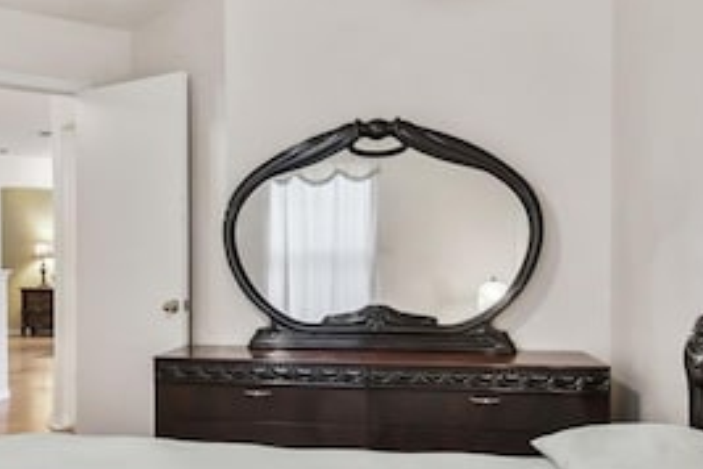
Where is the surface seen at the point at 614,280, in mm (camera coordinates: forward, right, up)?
(3023, 1021, -192)

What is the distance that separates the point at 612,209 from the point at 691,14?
99 centimetres

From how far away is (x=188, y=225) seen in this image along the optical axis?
3312 mm

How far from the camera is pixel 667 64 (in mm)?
2424

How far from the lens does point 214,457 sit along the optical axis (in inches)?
68.7

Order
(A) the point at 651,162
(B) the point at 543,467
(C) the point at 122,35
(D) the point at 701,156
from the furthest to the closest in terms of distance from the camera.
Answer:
(C) the point at 122,35, (A) the point at 651,162, (D) the point at 701,156, (B) the point at 543,467

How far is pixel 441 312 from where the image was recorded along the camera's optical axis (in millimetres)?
3067

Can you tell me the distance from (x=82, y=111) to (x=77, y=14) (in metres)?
0.48

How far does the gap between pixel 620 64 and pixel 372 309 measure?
1.35 m

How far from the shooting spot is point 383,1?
318 cm

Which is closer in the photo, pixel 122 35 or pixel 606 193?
pixel 606 193

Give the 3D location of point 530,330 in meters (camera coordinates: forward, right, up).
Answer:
(3.09, 0.72, -0.40)

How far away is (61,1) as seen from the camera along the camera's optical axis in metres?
3.39

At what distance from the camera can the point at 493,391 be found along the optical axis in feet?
8.57

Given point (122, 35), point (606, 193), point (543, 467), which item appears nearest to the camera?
point (543, 467)

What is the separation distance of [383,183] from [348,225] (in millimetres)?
228

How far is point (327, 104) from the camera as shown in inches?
126

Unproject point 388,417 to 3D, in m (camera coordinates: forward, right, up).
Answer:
(2.65, 0.12, -0.67)

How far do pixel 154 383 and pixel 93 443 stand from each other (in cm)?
120

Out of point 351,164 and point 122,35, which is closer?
point 351,164

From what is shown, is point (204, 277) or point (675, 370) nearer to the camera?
point (675, 370)

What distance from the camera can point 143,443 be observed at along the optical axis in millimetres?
1841

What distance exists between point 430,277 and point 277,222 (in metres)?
0.70
